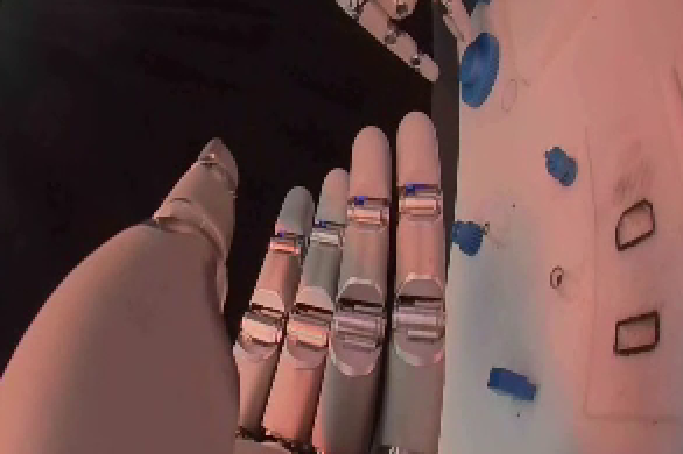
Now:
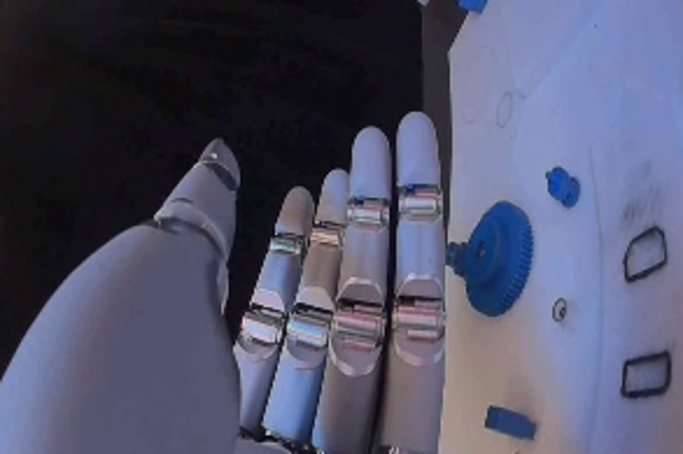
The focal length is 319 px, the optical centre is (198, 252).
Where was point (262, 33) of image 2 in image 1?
[272, 20]
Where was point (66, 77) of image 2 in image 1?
[77, 62]
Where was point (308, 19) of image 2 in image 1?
[318, 7]
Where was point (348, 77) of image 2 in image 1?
[357, 64]
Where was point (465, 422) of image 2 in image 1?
[468, 387]
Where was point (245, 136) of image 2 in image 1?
[251, 125]
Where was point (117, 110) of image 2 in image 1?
[129, 94]
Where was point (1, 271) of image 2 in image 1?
[13, 252]
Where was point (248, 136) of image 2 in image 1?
[258, 120]
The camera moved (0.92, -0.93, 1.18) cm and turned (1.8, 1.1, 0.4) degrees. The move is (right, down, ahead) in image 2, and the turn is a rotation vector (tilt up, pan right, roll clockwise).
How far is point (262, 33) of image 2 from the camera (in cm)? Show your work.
In image 1: (272, 20)
Lens distortion: too large to triangulate
Depth ~ 64.9 cm
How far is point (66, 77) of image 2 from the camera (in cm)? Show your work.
In image 1: (77, 62)
Lens distortion: too large to triangulate
Depth ~ 72.6 cm
